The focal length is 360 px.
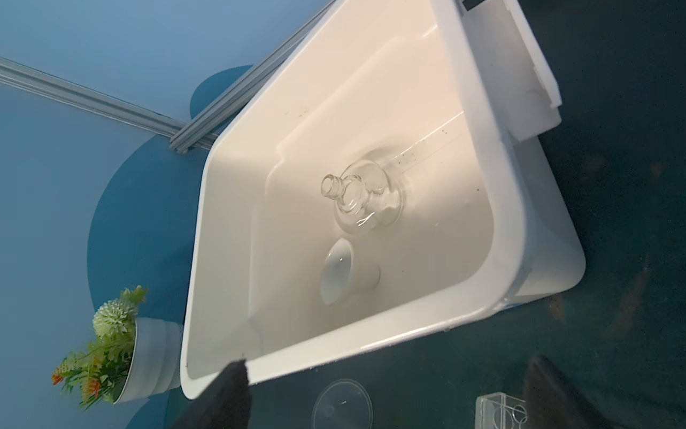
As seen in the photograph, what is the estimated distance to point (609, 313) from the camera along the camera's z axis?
0.240m

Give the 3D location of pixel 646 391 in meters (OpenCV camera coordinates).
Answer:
(0.191, 0.104, 0.220)

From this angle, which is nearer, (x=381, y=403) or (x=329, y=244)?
(x=381, y=403)

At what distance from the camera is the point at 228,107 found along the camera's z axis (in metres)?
0.714

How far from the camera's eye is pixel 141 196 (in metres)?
0.867

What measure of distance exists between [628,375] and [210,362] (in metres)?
0.327

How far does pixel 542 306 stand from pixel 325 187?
9.41 inches

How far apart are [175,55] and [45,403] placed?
63.1cm

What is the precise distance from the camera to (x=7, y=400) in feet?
2.364

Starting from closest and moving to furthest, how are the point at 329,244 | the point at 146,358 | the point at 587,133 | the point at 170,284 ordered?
the point at 587,133, the point at 329,244, the point at 146,358, the point at 170,284

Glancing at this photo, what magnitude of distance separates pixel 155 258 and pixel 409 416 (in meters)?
0.710

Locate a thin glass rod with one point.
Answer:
(429, 149)

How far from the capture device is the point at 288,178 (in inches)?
18.62

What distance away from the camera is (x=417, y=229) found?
383 mm

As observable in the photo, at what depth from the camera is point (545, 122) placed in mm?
161

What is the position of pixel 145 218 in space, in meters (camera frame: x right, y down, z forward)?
(-0.440, 0.001, 0.867)

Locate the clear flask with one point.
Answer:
(362,197)

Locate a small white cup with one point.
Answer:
[341,275]

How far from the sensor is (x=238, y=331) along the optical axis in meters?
0.385

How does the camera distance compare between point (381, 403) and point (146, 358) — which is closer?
point (381, 403)
